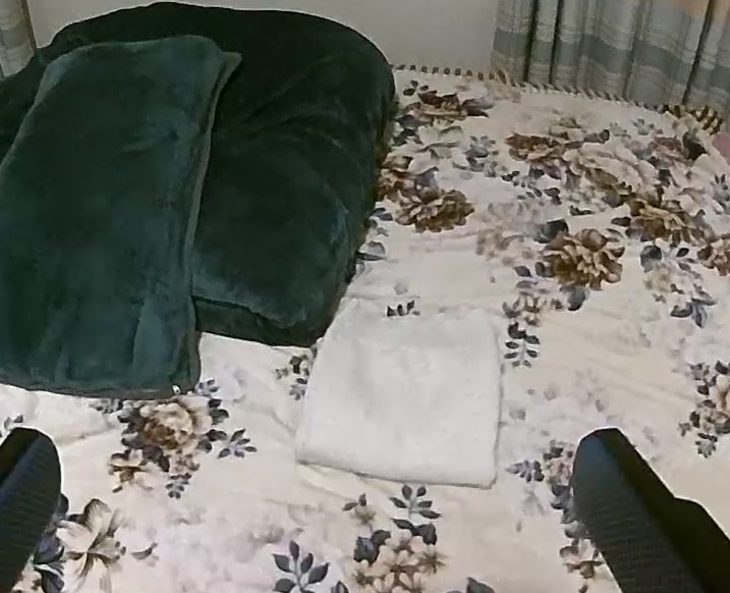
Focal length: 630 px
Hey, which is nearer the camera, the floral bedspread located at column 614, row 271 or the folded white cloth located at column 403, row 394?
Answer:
the folded white cloth
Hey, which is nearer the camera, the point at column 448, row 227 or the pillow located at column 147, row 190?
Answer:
the pillow located at column 147, row 190
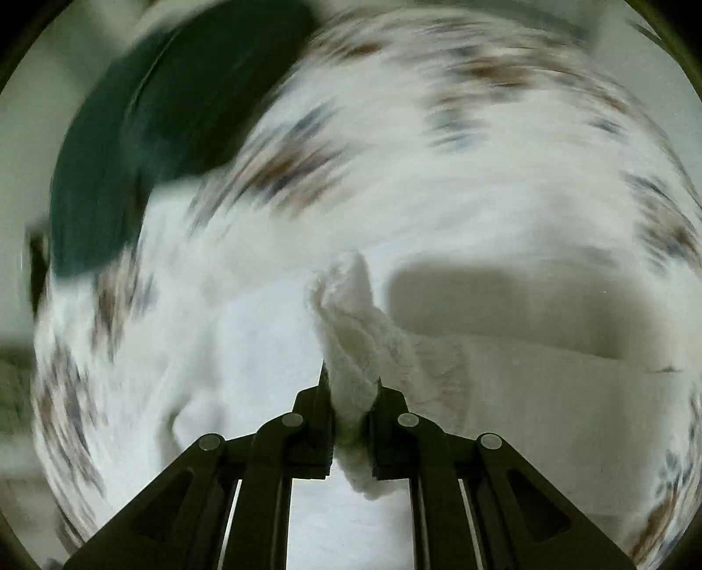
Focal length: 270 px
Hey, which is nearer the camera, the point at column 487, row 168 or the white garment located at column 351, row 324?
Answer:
the white garment located at column 351, row 324
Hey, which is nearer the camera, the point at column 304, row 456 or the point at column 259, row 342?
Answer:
the point at column 304, row 456
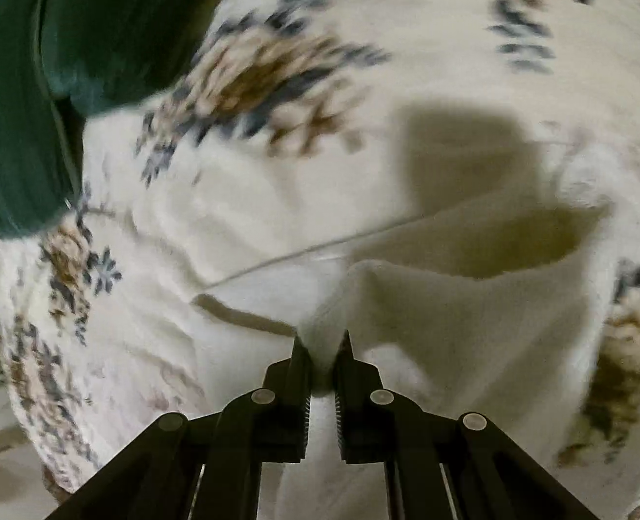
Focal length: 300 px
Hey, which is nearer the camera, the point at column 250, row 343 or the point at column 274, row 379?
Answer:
the point at column 274, row 379
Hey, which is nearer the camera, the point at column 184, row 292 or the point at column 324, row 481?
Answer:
the point at column 324, row 481
